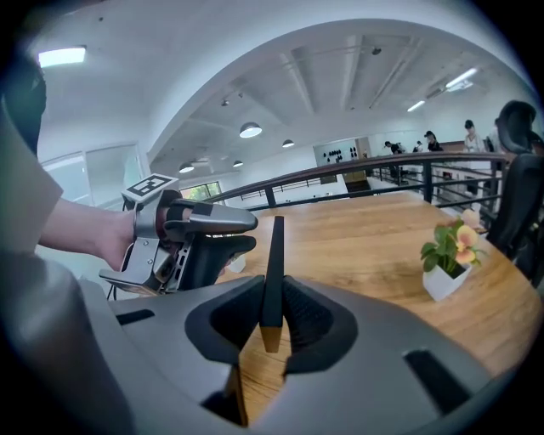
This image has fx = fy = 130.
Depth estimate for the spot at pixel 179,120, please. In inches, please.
Its depth is about 48.0 inches.
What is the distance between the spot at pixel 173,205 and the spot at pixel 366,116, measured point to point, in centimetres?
I get 655.5 centimetres.
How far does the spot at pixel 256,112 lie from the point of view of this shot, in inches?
It's 137.0 inches away.
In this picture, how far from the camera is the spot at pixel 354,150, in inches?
Looks like 207.0 inches.
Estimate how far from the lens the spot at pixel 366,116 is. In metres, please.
That's 3.731 metres.
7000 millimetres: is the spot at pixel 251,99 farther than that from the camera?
no
